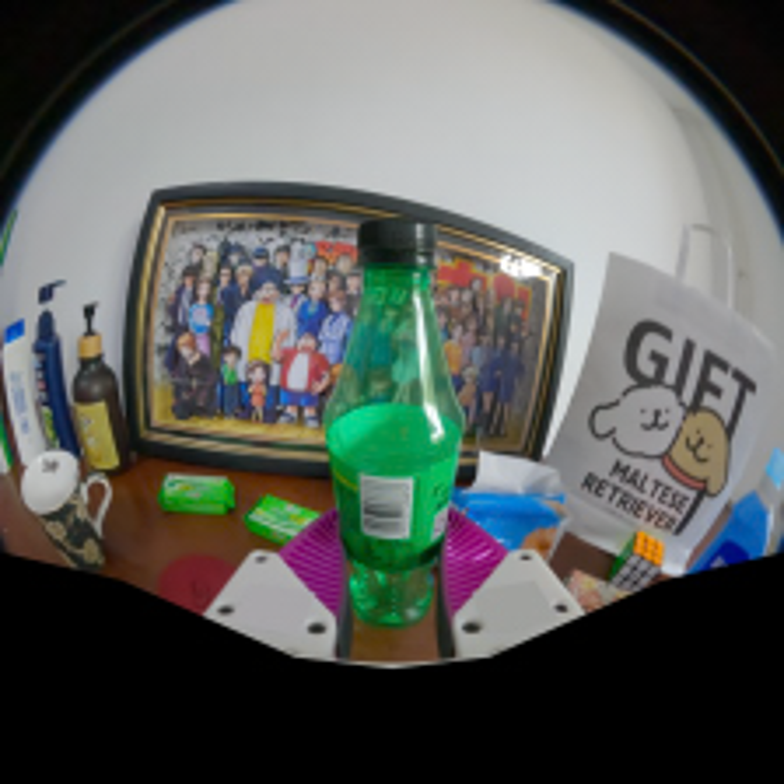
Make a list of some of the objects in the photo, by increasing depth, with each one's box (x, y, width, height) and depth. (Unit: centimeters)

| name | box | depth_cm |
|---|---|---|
| red round coaster | [158, 556, 76, 60] | 18.1 |
| green small packet | [158, 472, 76, 42] | 25.4 |
| green small packet | [245, 494, 73, 52] | 26.4 |
| blue tissue pack | [452, 490, 112, 60] | 26.4 |
| framed picture | [126, 182, 444, 298] | 30.5 |

